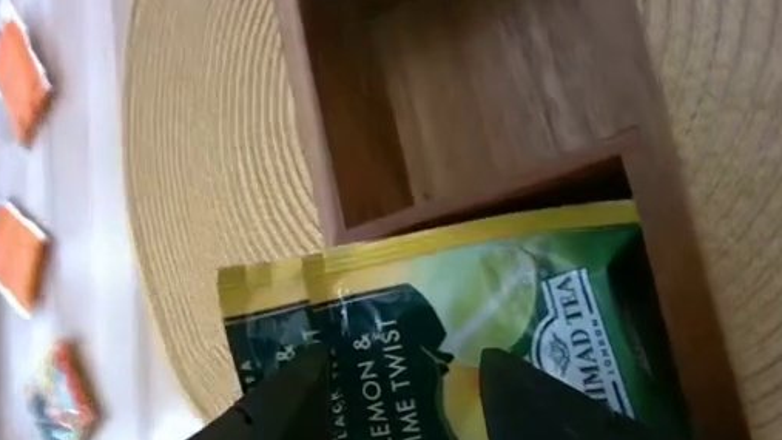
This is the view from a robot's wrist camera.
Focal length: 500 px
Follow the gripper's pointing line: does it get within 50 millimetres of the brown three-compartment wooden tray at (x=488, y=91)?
no

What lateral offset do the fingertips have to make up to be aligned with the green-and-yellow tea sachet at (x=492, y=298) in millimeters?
17 millimetres to the right

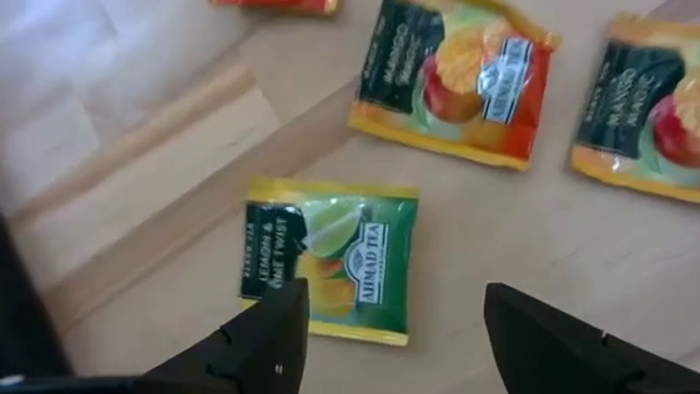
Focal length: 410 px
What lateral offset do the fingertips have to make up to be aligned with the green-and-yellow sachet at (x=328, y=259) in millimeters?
26 millimetres to the left

